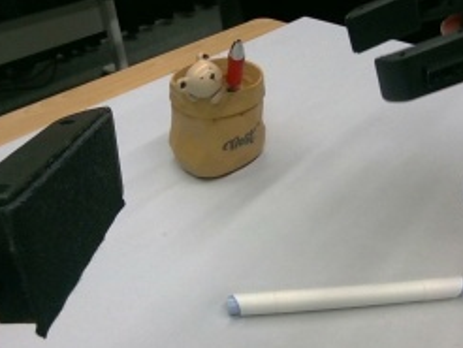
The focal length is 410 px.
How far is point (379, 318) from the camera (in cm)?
24.1
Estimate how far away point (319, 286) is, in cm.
26.0
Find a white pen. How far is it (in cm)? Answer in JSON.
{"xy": [288, 301], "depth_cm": 24.3}
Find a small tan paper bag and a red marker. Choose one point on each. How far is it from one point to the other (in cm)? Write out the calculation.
Small tan paper bag: at (217, 138), depth: about 32.4 cm
Red marker: at (236, 57), depth: about 27.1 cm
Gap in the image plane: about 5.6 cm
Depth gap = 32.4 - 27.1 = 5.3 cm
Straight-line distance = sqrt(gap in the image plane^2 + depth gap^2) = sqrt(5.6^2 + 5.3^2) = 7.7 cm
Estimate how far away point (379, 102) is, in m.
0.448
